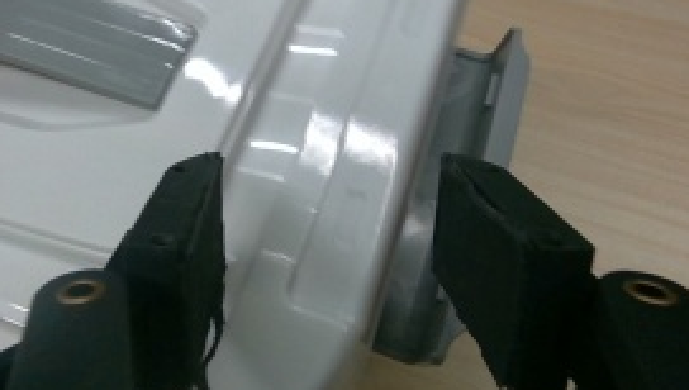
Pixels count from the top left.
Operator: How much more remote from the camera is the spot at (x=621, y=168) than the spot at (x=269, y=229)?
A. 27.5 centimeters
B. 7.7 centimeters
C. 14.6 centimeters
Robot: C.
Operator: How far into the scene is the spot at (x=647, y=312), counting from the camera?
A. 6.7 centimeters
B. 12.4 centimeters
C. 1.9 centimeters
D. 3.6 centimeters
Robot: A.
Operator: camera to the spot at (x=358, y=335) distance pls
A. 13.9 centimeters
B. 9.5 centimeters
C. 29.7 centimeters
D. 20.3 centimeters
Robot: B.
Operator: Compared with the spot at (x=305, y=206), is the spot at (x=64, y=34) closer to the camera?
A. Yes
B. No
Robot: B.
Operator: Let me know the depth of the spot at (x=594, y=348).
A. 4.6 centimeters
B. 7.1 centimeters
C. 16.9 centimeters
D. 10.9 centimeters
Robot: B.
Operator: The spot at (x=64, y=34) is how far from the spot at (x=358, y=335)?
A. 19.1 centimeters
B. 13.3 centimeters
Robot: B.
